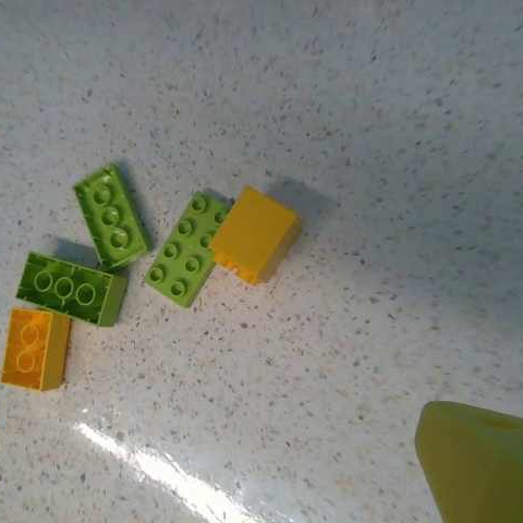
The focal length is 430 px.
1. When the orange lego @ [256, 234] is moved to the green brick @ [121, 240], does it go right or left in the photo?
Left
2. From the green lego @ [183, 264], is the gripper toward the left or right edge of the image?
Right
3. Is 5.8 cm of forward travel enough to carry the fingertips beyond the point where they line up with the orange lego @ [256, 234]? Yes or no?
No
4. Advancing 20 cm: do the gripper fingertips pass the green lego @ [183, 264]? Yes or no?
Yes
